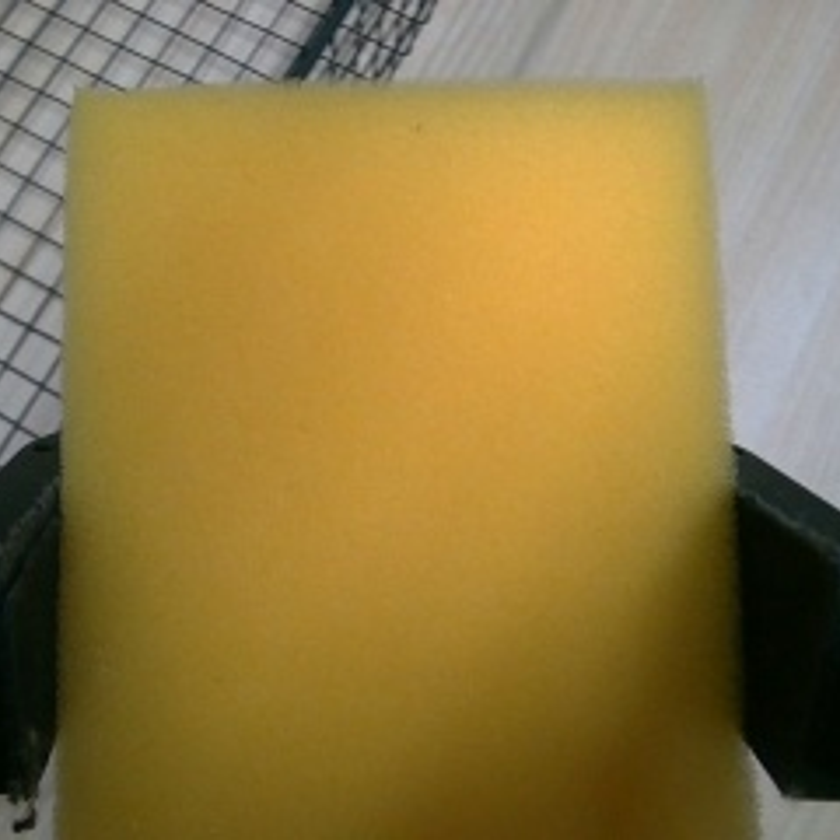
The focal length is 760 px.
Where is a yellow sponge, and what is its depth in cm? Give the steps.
Location: (397, 610)
Edges: (68, 462), (726, 462)
Size in the image = 726 - 68 = 658 px
Actual size: about 6.7 cm
Distance = focal length * actual size / size in the image = 760 * 6.7 / 658 = 7.7 cm
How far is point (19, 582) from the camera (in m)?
0.069
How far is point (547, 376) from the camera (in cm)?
7.6
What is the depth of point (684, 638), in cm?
7.5
